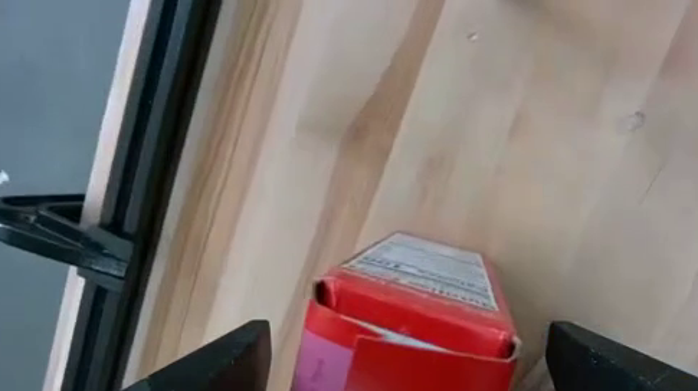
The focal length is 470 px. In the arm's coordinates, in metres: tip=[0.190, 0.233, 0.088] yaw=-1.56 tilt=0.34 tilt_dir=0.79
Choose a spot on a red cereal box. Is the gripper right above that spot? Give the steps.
Red cereal box: pixel (406, 388)
Going straight down, the gripper lands at: (416, 343)
Error right in the picture ≈ 0.003 m
Error up in the picture ≈ -0.002 m
Picture right, in the arm's axes = (cos(yaw), sin(yaw)) = (cos(-1.56), sin(-1.56)) = (0.011, -1.000)
Picture up, in the arm's axes = (-sin(yaw), cos(yaw)) = (1.000, 0.011)
Move = error right × picture right + error up × picture up = 0.003 × (0.011, -1.000) + (-0.002) × (1.000, 0.011) = (-0.002, -0.003) m
New position = tip + move = (0.190, 0.233) + (-0.002, -0.003) = (0.188, 0.230) m
Length of the move = √((-0.002)² + (-0.003)²) = 0.004 m
Lined up (within 0.02 m)? 0.004 < 0.02, so yes
